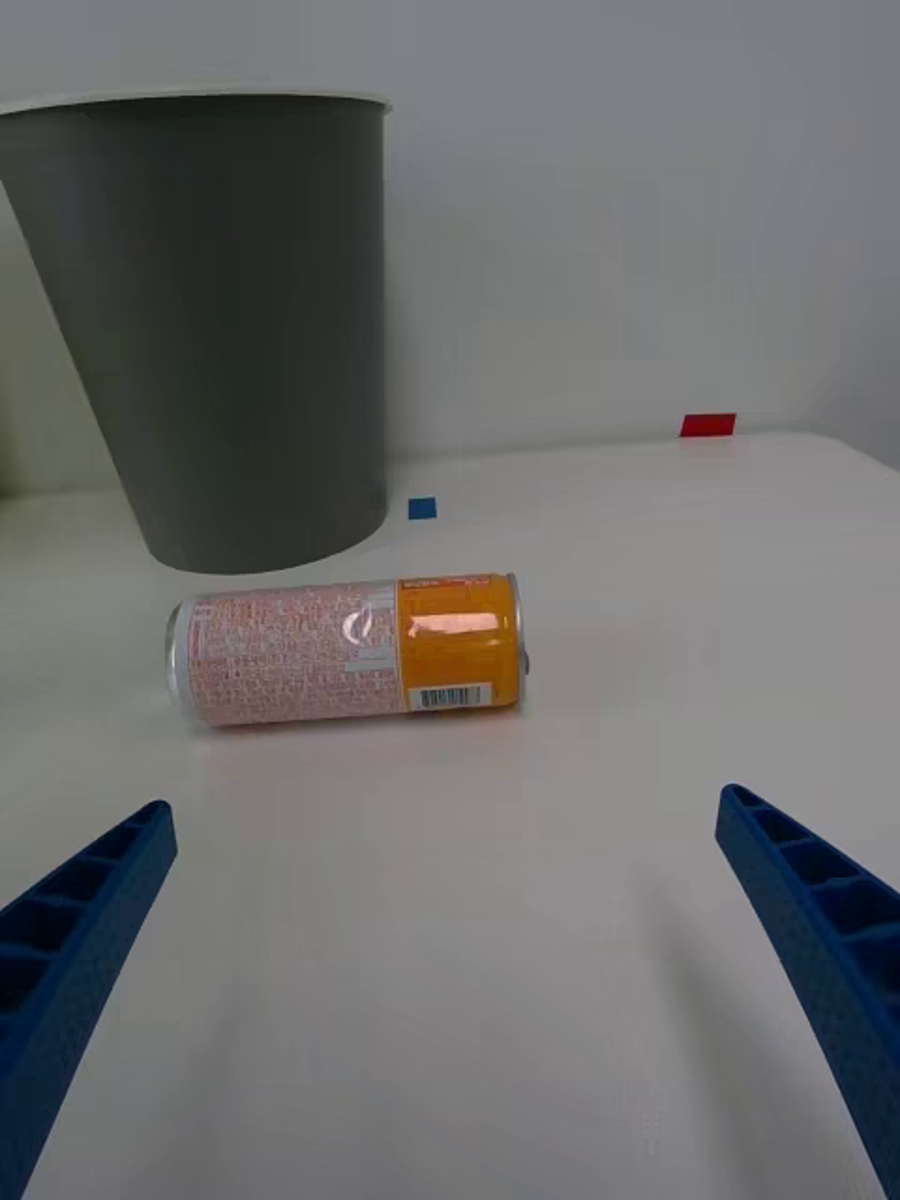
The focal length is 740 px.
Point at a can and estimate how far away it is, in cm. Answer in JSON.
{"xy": [347, 649], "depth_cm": 27.0}
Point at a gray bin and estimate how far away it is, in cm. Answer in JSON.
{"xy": [227, 355], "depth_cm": 35.7}
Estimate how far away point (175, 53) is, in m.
0.449
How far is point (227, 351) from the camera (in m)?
0.356
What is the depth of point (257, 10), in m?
0.443
